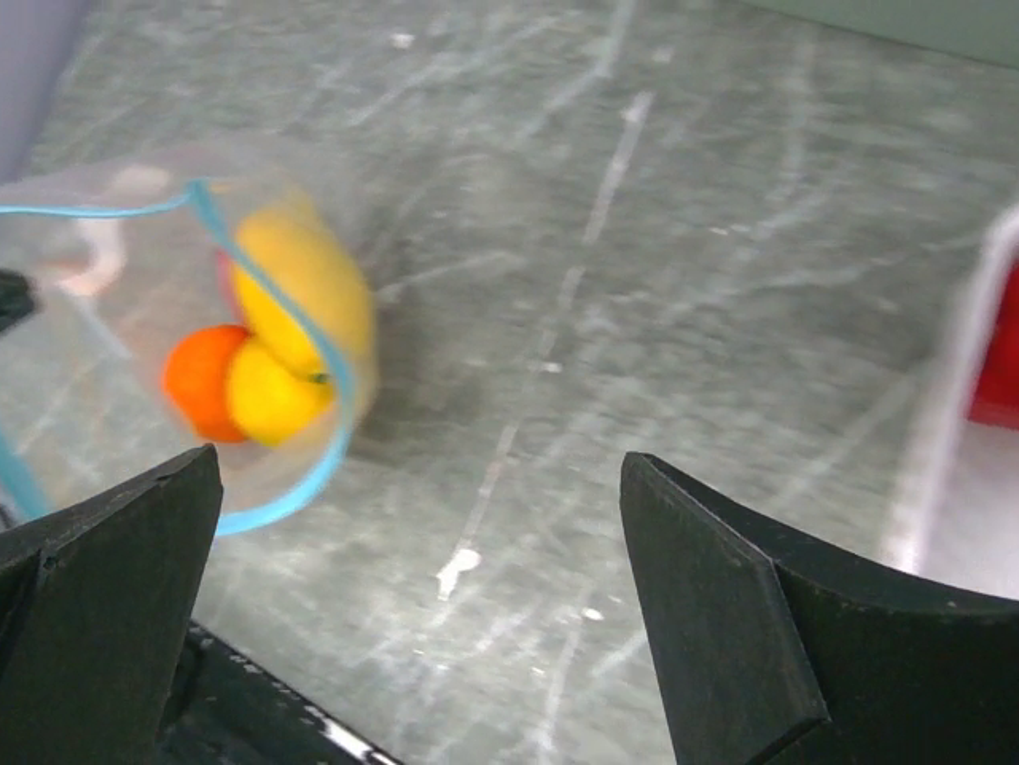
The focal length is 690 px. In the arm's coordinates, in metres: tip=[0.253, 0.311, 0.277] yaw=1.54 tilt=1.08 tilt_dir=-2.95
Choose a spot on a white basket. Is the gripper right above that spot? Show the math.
White basket: pixel (999, 521)
Going straight down, the gripper lands at: (616, 485)
Offset right in the picture ≈ 0.177 m
Offset up in the picture ≈ -0.019 m
Picture right, in the arm's axes = (cos(yaw), sin(yaw)) = (cos(1.54), sin(1.54)) = (0.031, 1.000)
Picture up, in the arm's axes = (-sin(yaw), cos(yaw)) = (-1.000, 0.031)
Move = offset right * picture right + offset up * picture up = 0.177 * (0.031, 1.000) + (-0.019) * (-1.000, 0.031) = (0.024, 0.176) m
Target = tip + move = (0.253, 0.311) + (0.024, 0.176) = (0.277, 0.487) m
Distance to move = sqrt(0.024^2 + 0.176^2) = 0.178 m
Lined up (within 0.02 m)? 0.178 >= 0.02, so no
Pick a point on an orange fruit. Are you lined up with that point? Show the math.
Orange fruit: pixel (203, 354)
Going straight down, the gripper lands at: (616, 485)
Offset right in the picture ≈ -0.232 m
Offset up in the picture ≈ 0.078 m
Picture right, in the arm's axes = (cos(yaw), sin(yaw)) = (cos(1.54), sin(1.54)) = (0.031, 1.000)
Picture up, in the arm's axes = (-sin(yaw), cos(yaw)) = (-1.000, 0.031)
Move = offset right * picture right + offset up * picture up = -0.232 * (0.031, 1.000) + 0.078 * (-1.000, 0.031) = (-0.085, -0.230) m
Target = tip + move = (0.253, 0.311) + (-0.085, -0.230) = (0.168, 0.081) m
Distance to move = sqrt((-0.085)^2 + (-0.230)^2) = 0.245 m
Lined up (within 0.02 m)? 0.245 >= 0.02, so no
